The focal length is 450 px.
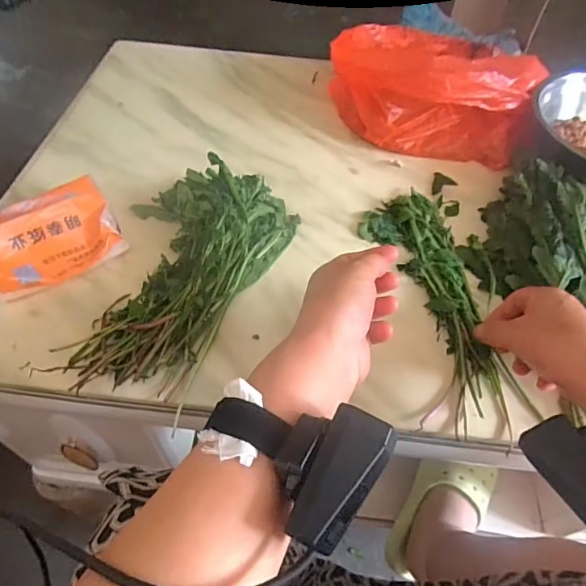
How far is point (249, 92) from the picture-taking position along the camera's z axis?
0.700 metres

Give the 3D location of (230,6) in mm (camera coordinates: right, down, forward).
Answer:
(-260, -1193, 1882)

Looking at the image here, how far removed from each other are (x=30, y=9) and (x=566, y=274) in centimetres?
213.1

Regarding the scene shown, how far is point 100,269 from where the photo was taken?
0.480 metres

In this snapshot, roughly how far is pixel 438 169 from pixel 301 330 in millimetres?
417

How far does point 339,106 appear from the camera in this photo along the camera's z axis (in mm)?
670

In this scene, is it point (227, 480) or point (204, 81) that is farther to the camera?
point (204, 81)

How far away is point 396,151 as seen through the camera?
24.33 inches

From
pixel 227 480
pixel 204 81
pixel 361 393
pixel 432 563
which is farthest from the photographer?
pixel 204 81

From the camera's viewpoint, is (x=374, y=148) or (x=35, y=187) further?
(x=374, y=148)

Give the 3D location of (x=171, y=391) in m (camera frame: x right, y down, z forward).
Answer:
(-0.108, 0.087, 0.403)

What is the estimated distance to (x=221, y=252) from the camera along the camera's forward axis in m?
0.456

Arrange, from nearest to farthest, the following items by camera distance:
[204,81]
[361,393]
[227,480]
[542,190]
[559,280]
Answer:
[227,480], [361,393], [559,280], [542,190], [204,81]

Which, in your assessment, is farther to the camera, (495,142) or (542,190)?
(495,142)

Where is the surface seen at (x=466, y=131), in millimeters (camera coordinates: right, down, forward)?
(233, -217, 609)

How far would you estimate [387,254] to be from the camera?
378 mm

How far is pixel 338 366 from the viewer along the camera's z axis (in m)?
0.279

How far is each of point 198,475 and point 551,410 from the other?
1.096 feet

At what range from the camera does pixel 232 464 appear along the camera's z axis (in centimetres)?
23.4

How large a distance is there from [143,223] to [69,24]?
1673mm

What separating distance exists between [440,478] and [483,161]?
44.9 cm

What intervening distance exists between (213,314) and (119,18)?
1926mm

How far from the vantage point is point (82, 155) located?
1.946ft
